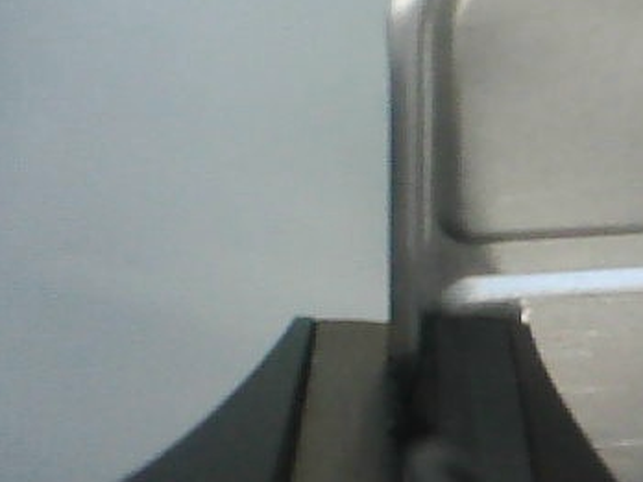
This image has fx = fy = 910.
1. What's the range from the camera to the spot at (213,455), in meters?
0.087 m
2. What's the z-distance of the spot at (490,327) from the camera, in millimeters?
109 mm
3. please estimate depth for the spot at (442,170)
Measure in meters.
0.131 m
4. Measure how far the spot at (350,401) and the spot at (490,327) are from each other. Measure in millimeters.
19 mm
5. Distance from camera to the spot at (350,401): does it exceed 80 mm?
yes
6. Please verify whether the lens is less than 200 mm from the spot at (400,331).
yes
